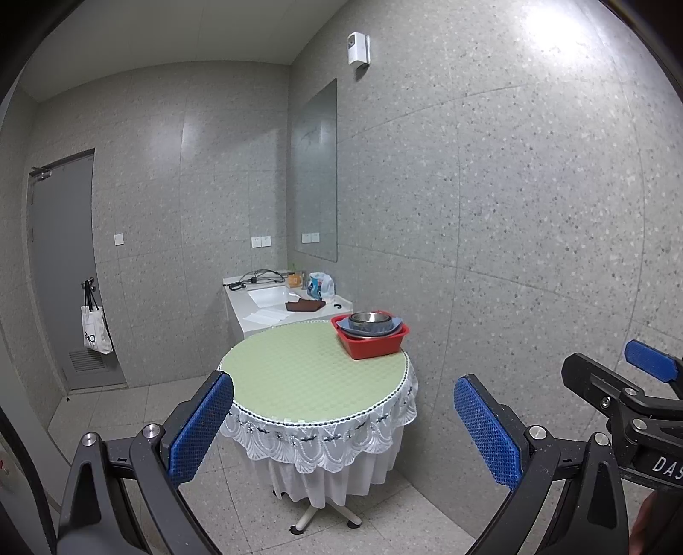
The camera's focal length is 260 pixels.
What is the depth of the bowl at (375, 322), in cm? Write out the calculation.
True size ~ 13.7 cm
Endpoints: (348, 322), (392, 322)
Size in pixels = 392 - 348 = 44 px
Depth = focal length * true size / size in pixels = 260 * 13.7 / 44 = 81.0 cm
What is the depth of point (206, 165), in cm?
177.4
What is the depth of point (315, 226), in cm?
173.5
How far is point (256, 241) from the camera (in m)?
2.181
